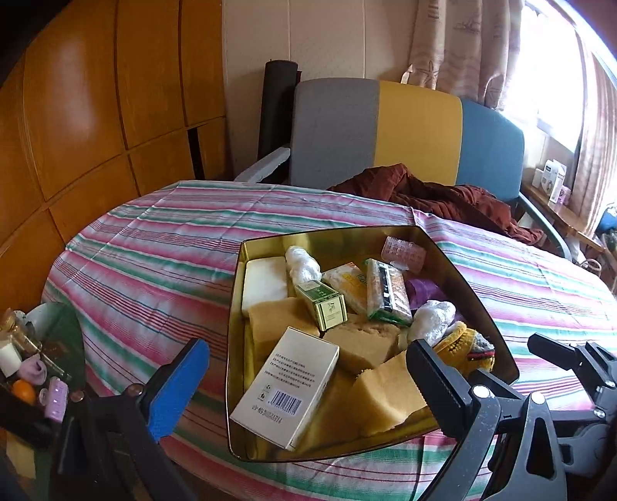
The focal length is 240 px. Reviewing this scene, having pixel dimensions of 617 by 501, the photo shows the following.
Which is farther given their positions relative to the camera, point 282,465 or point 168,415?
point 282,465

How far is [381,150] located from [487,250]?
0.67m

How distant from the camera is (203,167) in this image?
43.53 inches

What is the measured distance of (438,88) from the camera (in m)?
0.78

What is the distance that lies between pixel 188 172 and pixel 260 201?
2.478ft

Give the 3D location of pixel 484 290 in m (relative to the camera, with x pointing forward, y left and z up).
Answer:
(0.310, -0.291, -0.034)

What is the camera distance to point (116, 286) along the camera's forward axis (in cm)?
32.8

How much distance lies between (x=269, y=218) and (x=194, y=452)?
0.42 metres

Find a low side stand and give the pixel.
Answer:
(72, 340)

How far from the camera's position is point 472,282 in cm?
32.3

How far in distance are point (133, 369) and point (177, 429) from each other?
0.10 metres

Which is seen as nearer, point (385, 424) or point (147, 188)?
point (385, 424)

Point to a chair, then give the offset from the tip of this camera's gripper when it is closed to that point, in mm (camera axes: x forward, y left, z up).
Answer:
[378, 127], offset (705, -300, 633)

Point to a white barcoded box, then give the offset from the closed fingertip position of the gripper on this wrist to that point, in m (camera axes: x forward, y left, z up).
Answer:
(285, 389), offset (0.035, 0.016, -0.057)

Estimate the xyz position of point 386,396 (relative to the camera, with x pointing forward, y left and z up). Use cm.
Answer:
(15.5, -6.1, -9.6)

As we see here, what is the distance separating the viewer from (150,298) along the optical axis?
31.1 cm

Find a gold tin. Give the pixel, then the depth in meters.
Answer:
(236, 308), 0.247 meters

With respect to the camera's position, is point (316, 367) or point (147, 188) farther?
point (147, 188)

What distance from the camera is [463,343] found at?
0.19 m

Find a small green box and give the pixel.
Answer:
(322, 305)

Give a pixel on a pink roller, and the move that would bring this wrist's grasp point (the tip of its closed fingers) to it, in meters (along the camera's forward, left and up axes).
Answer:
(403, 251), offset (0.197, -0.142, 0.063)

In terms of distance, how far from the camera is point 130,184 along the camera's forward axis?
69.1cm

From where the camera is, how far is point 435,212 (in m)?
0.54
